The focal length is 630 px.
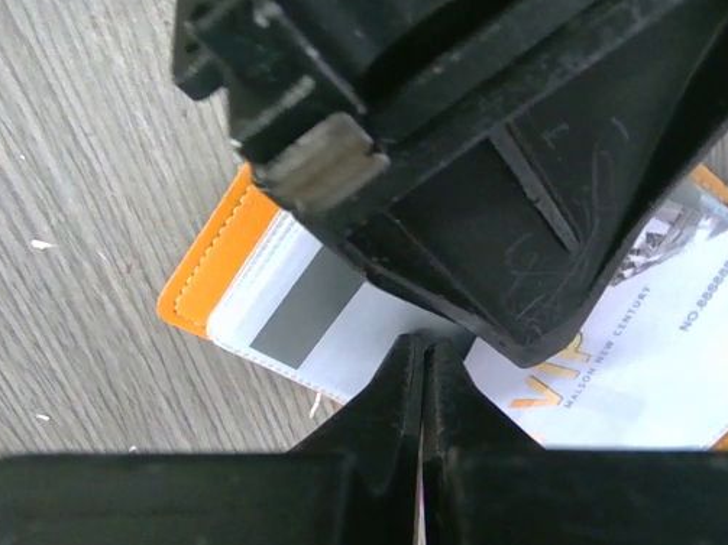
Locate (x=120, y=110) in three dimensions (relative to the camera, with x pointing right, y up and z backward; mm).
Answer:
(-51, 35, -140)

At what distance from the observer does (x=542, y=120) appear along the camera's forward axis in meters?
0.082

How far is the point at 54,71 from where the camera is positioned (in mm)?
136

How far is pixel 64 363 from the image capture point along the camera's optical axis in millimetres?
166

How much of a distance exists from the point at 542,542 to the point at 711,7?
7.6 cm

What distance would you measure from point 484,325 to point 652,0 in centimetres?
6.4

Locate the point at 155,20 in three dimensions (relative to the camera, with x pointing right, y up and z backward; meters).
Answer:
(-0.042, 0.051, -0.132)

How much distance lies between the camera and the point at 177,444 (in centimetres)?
17.7

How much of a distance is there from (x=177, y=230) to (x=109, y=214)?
15 millimetres

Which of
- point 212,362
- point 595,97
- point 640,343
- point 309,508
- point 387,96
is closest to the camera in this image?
point 309,508

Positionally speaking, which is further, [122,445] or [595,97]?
[122,445]

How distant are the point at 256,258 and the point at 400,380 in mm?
45

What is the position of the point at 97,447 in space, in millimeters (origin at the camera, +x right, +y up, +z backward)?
(-71, -47, -177)

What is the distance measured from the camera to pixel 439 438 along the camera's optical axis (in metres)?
0.084

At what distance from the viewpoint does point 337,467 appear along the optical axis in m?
0.037

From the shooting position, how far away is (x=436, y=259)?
0.094 m

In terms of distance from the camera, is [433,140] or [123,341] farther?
[123,341]

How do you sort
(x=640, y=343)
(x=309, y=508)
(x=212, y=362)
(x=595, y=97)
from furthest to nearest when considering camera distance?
(x=212, y=362)
(x=640, y=343)
(x=595, y=97)
(x=309, y=508)

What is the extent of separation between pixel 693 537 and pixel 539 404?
130mm

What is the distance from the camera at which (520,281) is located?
105 millimetres

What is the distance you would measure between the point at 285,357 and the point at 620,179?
0.274ft

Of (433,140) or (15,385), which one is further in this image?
(15,385)

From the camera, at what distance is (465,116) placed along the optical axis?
0.063 meters
